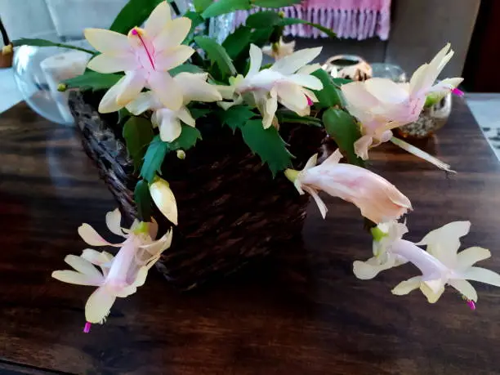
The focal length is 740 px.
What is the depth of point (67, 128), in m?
0.76
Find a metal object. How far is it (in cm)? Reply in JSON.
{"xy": [348, 67], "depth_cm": 71.7}
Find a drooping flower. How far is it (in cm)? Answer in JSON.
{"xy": [350, 187], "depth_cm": 38.8}
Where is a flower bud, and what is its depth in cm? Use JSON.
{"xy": [164, 198], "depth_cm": 39.3}
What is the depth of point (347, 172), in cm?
39.0
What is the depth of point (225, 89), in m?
0.42
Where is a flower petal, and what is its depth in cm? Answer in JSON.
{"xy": [446, 241], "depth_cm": 43.4}
